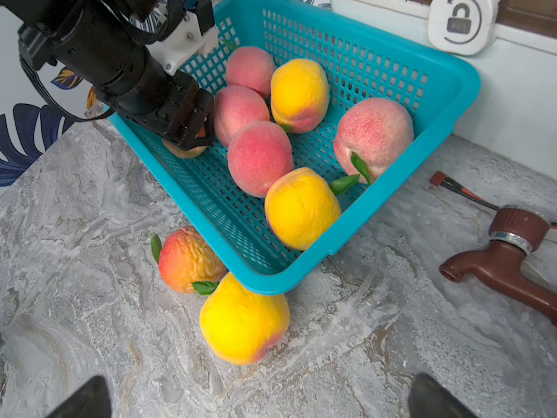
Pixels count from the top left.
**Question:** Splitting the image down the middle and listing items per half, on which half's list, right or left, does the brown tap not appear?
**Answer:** left

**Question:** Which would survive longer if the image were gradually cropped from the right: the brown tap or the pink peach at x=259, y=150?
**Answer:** the pink peach

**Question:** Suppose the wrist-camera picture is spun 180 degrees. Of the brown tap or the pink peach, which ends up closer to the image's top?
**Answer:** the brown tap

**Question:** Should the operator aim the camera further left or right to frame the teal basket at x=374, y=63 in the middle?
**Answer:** right

